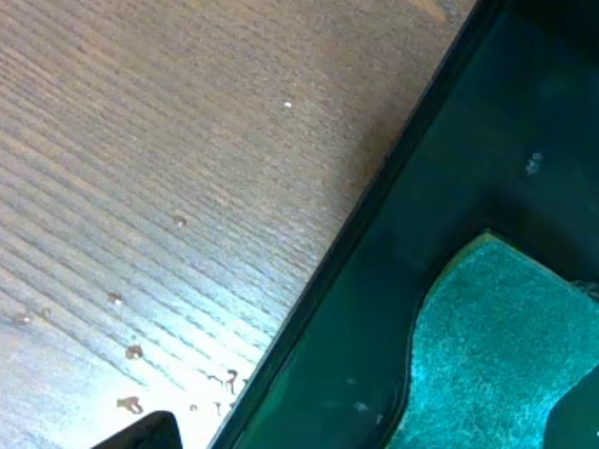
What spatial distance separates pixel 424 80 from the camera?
221mm

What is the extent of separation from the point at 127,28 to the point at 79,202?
6.9cm

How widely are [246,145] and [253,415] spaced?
0.104 metres

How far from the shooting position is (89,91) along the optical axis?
0.764 feet

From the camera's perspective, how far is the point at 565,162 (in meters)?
0.212

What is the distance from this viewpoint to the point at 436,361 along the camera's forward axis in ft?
0.636

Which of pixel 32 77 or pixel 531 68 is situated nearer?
pixel 531 68

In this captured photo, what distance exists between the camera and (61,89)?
0.234 meters

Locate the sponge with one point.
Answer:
[498,383]

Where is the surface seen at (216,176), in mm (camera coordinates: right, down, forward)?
(-30, -18, 228)

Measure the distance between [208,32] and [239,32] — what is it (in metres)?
0.012

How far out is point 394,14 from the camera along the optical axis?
222mm

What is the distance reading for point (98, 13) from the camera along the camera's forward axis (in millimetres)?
233

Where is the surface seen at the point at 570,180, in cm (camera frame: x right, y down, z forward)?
(10.8, -1.8, 21.2)

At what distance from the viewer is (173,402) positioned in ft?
0.750

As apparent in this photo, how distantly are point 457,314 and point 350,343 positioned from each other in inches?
1.85
